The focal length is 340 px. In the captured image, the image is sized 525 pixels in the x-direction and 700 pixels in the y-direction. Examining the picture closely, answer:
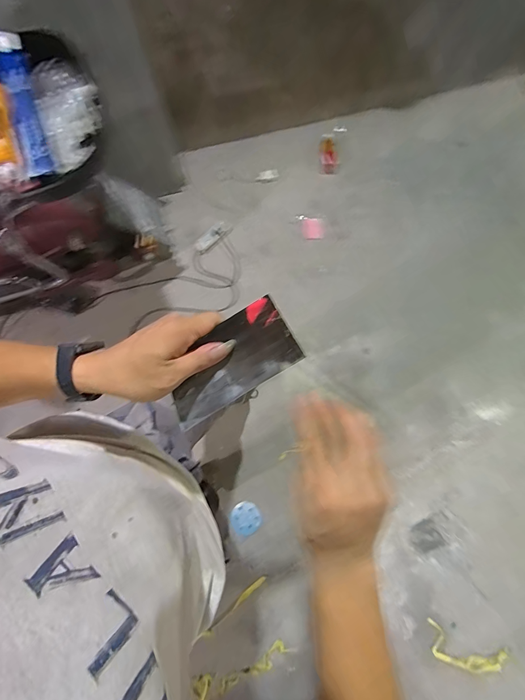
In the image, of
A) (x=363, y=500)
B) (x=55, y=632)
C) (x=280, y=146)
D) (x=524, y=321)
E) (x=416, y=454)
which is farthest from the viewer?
(x=280, y=146)

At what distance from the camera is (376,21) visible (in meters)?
1.341

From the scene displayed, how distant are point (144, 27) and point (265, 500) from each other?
1684 mm

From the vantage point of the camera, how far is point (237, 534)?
1.283 metres

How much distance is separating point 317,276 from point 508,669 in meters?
1.630

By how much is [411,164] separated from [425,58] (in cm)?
50.8

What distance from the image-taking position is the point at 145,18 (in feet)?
3.442

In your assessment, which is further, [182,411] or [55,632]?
[182,411]

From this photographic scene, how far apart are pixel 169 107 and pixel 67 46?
0.708m

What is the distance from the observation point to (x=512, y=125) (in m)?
1.725

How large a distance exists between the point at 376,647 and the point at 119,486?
257 mm

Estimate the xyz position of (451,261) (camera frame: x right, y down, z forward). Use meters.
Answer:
(0.853, -0.400, 1.511)

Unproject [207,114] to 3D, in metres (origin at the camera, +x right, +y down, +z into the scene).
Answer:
(-0.238, -1.013, 1.444)

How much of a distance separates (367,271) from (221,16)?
3.488ft

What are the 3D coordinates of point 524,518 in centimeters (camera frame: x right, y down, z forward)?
(102.8, 66.1, 131.7)

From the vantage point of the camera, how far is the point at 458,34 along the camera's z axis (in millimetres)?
1528

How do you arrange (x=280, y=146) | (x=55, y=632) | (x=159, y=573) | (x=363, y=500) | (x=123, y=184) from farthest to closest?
(x=280, y=146)
(x=123, y=184)
(x=159, y=573)
(x=363, y=500)
(x=55, y=632)

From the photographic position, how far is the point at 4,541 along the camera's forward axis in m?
0.201

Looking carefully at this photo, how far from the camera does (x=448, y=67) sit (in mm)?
1662

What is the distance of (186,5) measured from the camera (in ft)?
3.561

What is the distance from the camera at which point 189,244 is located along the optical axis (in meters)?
1.494

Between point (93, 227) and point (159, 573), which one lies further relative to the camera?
point (93, 227)

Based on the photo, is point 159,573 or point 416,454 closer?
point 159,573
